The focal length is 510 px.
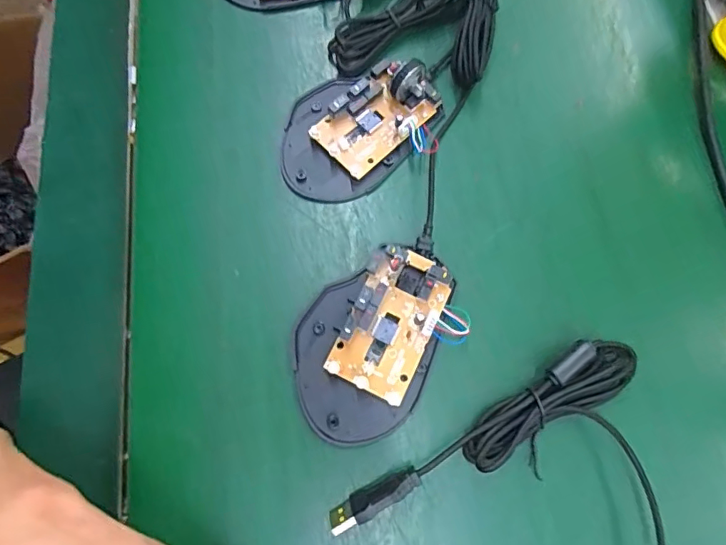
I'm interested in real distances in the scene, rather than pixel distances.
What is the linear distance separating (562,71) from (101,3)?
302mm

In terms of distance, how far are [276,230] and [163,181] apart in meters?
0.08

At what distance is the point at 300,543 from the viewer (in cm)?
25.9

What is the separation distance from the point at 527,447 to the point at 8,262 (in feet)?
2.19

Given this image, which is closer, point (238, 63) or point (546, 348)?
point (546, 348)

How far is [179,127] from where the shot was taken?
0.32 m

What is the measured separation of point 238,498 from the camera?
0.853ft

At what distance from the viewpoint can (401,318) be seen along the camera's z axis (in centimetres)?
28.2

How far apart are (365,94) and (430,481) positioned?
0.724ft

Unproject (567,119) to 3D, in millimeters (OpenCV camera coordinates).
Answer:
(136, -102, 330)

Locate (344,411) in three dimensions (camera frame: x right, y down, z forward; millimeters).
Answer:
(-10, 72, 274)

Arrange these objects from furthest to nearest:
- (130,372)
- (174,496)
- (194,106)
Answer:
(194,106) → (130,372) → (174,496)

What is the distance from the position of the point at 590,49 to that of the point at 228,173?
0.26 m

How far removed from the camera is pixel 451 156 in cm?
31.7

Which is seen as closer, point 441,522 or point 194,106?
point 441,522

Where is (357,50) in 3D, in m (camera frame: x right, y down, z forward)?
(-0.004, -0.145, 0.322)

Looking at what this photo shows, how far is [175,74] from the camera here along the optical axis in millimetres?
335

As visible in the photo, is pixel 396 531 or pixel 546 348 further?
pixel 546 348

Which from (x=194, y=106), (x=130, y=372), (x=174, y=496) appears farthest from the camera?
(x=194, y=106)

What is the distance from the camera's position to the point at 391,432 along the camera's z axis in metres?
0.28

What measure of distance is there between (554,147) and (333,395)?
0.21 m

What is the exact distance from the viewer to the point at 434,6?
1.065ft

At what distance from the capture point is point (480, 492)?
264mm
